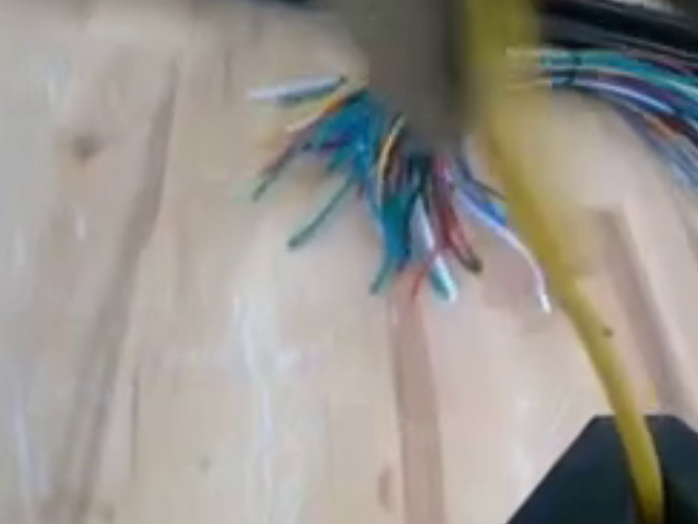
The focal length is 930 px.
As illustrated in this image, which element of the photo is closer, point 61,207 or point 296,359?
point 296,359

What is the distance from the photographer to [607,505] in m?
0.07

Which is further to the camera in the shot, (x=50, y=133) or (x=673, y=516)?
(x=50, y=133)

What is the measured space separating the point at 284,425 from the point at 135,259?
88 millimetres

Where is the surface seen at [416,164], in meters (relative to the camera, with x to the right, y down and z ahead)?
(0.032, -0.044, 0.422)

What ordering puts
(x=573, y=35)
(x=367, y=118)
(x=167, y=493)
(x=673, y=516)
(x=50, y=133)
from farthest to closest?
(x=573, y=35), (x=367, y=118), (x=50, y=133), (x=167, y=493), (x=673, y=516)

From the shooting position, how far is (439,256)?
0.39 meters

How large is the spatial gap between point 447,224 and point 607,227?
0.293 ft

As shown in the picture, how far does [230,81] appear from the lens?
0.45 metres

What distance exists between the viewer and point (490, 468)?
0.32 meters

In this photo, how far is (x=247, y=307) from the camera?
1.153 feet

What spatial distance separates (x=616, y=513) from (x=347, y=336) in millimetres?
277

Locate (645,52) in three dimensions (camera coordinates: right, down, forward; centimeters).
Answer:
(18.0, -12.8, 54.8)

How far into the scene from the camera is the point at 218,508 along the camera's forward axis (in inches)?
11.35

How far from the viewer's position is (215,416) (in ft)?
1.03

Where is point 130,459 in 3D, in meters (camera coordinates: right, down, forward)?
(-0.063, 0.059, 0.296)

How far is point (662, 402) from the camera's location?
1.172 ft

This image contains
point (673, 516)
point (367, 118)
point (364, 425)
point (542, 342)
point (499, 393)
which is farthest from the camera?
point (367, 118)

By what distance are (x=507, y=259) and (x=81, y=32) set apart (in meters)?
0.22

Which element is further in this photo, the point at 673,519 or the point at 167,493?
the point at 167,493

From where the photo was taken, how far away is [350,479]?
0.30 meters

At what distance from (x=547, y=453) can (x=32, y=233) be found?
19.8 cm

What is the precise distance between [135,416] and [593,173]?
10.47 inches
